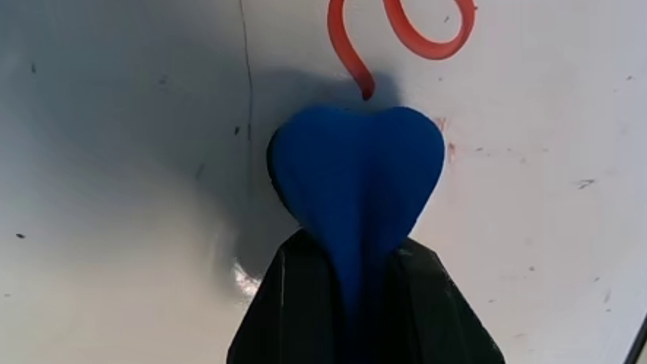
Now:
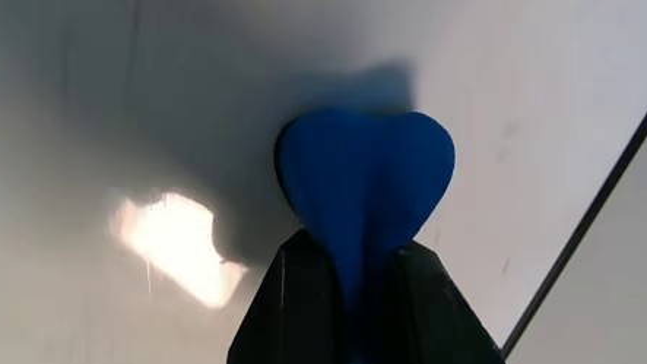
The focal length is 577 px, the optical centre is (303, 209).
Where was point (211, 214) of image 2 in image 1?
hidden
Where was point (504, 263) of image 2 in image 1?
[575, 298]
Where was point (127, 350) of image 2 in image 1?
out of view
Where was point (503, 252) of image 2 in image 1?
[572, 288]
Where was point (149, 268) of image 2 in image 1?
hidden
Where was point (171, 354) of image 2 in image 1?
out of view
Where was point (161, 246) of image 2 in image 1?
hidden
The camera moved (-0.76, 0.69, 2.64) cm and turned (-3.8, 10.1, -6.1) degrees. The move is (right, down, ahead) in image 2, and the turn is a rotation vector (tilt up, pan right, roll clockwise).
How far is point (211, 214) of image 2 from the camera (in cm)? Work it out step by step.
Match in image 1: hidden, so can't triangulate
Depth ≈ 11.8 cm
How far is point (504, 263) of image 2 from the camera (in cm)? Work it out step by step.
Match in image 1: (575, 298)
Lens distortion: small
With the camera's turn undone = (575, 298) rotated by (3.8, -10.1, 6.1) degrees = (449, 276)
Parallax in x = 449 − 504 = -55 px
Pixels from centre = 449 − 303 = 146 px
Depth = (focal length × move right − pixels from centre × move ahead) / parallax = (577 × (-0.76) − 146 × 2.64) / (-55) = (-438.52 − 385.44) / (-55) = -823.96 / (-55) = 15.0 cm
